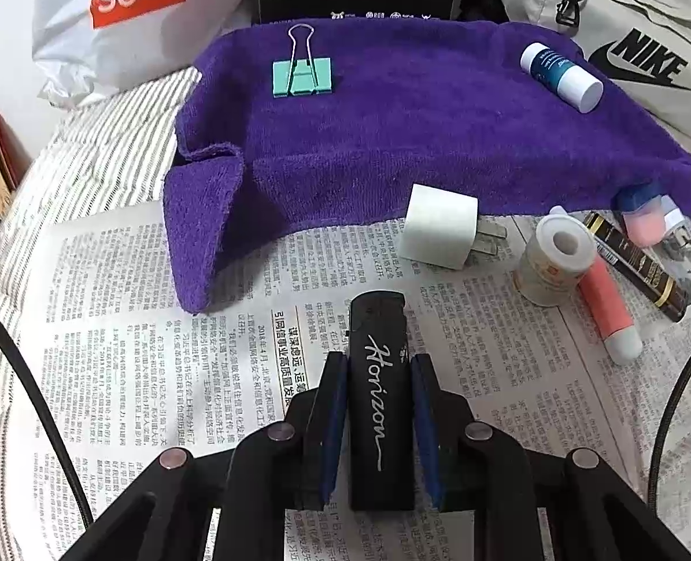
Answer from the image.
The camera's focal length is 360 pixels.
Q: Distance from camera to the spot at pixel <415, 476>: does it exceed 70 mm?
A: yes
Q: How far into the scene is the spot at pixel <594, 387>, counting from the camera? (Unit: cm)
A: approximately 11.6 cm
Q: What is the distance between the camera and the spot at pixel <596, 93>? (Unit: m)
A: approximately 0.213 m
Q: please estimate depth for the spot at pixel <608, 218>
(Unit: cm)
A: approximately 16.9 cm
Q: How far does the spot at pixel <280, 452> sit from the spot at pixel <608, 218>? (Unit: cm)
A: approximately 21.2 cm
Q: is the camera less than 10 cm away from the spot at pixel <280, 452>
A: yes
